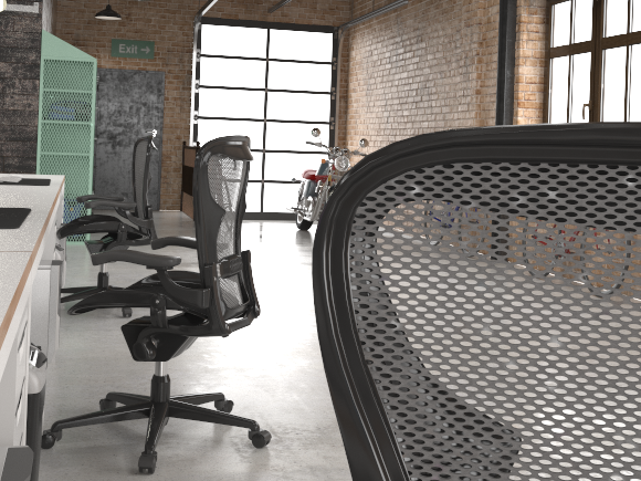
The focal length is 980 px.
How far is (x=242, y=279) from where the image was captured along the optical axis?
3.64m

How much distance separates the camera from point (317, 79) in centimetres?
1533

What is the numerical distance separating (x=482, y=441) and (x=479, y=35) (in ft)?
31.7

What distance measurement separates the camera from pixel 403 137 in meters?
12.6

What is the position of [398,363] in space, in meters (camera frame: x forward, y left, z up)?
(0.81, -0.06, -0.10)

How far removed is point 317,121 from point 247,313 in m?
12.0

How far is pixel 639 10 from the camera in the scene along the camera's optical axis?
7.66 m

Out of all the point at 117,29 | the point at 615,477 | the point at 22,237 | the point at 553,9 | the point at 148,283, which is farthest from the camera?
the point at 117,29

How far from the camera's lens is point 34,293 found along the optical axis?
4.68 meters

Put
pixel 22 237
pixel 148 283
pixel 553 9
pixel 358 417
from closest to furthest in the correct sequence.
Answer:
pixel 358 417
pixel 22 237
pixel 148 283
pixel 553 9

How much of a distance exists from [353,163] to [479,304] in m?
14.3

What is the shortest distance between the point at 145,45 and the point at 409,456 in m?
14.4

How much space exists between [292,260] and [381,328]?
8273mm

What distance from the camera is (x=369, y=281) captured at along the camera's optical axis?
82cm

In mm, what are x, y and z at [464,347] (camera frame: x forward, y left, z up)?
(798, -117, -86)

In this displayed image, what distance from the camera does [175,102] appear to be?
14.9 metres

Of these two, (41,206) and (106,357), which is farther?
(106,357)

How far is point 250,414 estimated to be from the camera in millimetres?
3938

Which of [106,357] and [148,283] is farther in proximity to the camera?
[106,357]

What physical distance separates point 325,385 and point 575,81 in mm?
5280

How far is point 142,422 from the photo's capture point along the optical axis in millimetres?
3782

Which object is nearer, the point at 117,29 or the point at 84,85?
the point at 84,85

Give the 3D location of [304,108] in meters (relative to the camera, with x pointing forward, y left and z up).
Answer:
(15.33, 0.25, 2.07)
